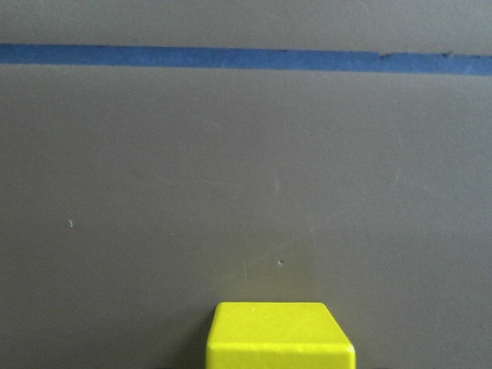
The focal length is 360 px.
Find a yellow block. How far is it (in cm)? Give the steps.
Position in the image: (254, 334)
Opposite edges: (209, 335), (345, 335)
Span in the image = 345 − 209 = 136 px
Physical span ≈ 4.9 cm
Distance from the camera = focal length × physical span / span in the image = 360 × 4.9 / 136 = 13.0 cm
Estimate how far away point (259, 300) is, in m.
0.168
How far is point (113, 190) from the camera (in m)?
0.170
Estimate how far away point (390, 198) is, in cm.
16.9
